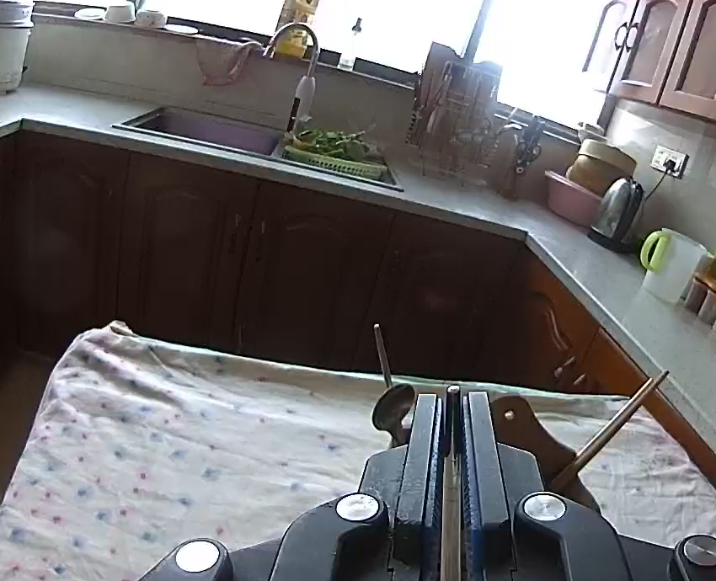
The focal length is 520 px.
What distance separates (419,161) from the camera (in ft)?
5.504

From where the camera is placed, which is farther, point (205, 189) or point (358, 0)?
point (358, 0)

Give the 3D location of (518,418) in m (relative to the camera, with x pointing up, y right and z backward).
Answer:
(-0.089, 0.108, -0.338)

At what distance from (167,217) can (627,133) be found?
5.564ft

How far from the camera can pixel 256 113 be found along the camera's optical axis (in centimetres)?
166.4

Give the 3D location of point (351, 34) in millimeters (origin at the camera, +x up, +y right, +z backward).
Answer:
(894, -48, -1680)

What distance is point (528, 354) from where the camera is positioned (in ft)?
3.965

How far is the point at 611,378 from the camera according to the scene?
2.873 ft

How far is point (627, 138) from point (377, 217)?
1.196 m

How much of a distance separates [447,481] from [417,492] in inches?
1.15

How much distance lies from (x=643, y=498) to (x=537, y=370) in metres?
0.643

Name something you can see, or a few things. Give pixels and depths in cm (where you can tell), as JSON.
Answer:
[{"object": "wooden utensil holder", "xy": [531, 427], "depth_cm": 34.1}, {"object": "kettle", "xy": [619, 212], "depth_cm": 139.0}, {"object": "wooden chopstick", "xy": [611, 427]}, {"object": "sink", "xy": [202, 128]}, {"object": "metal spoon", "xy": [393, 407]}]

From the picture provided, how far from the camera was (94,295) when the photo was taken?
134.6 cm

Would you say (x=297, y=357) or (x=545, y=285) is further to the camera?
(x=297, y=357)

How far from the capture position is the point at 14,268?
128.1 centimetres

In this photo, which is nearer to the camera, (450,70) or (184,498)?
(184,498)

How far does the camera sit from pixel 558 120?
192.0 cm

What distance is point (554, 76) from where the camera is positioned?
1.853 meters
